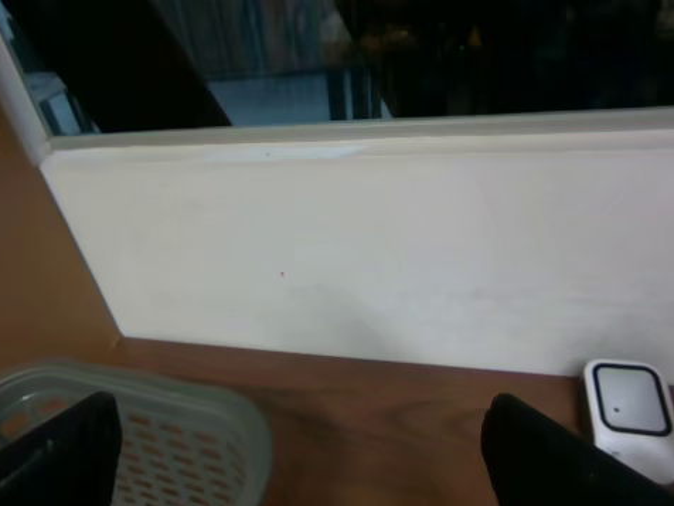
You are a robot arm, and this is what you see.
Q1. What's the offset between my fingertips and the perforated grey basket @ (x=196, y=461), per axis of my own frame?
A) right 9 cm, up 29 cm, forward 23 cm
B) left 9 cm, up 29 cm, forward 23 cm
C) right 9 cm, down 29 cm, forward 23 cm
D) left 9 cm, down 29 cm, forward 23 cm
A1. D)

